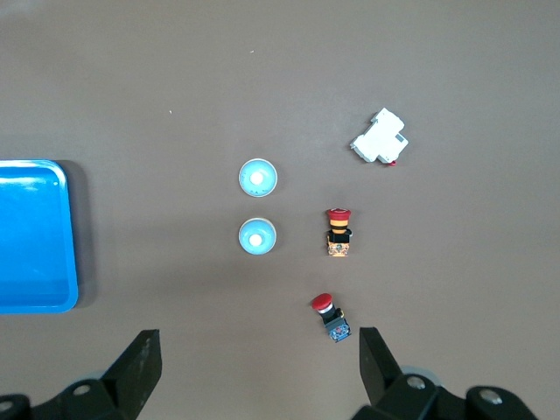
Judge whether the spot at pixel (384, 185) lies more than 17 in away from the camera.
yes
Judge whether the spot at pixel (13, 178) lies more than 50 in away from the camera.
no
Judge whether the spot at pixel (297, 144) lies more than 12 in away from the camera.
yes
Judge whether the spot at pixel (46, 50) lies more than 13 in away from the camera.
yes
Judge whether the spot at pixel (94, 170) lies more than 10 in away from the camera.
yes
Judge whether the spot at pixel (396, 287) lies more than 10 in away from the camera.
yes
